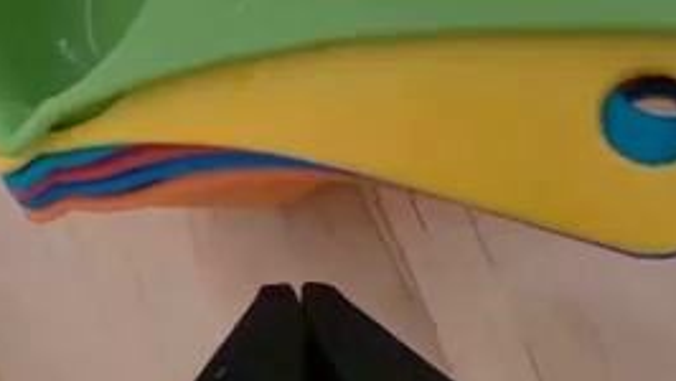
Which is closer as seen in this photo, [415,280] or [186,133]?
[186,133]

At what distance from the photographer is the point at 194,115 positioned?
0.11m

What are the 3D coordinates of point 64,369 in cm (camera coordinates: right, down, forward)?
(-7.3, 4.8, 21.4)

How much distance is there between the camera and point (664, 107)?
0.10m

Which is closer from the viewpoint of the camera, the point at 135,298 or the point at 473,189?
the point at 473,189

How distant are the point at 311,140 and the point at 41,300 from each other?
0.14m

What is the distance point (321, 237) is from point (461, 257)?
31 millimetres

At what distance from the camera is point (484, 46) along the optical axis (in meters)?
0.10

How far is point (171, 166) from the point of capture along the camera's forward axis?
0.12 meters

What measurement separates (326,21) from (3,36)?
0.07 meters

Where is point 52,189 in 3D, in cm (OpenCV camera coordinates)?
(-4.8, 0.0, 13.4)

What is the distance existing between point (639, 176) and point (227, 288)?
0.371 ft

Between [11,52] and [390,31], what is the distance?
0.07 metres

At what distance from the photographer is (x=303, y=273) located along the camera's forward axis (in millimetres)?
181

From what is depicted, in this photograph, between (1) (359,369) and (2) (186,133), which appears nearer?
(1) (359,369)

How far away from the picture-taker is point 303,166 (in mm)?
112

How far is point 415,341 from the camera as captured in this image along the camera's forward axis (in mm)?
167

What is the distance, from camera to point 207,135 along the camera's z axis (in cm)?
11.4

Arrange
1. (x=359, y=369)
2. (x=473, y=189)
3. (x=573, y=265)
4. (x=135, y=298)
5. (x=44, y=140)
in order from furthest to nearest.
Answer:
(x=135, y=298)
(x=573, y=265)
(x=44, y=140)
(x=473, y=189)
(x=359, y=369)

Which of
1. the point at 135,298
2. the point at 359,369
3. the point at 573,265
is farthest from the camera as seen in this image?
the point at 135,298

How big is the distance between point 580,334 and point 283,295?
70 mm

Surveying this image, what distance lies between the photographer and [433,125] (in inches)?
3.99

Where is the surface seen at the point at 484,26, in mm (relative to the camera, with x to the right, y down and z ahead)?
(16, -19, 98)
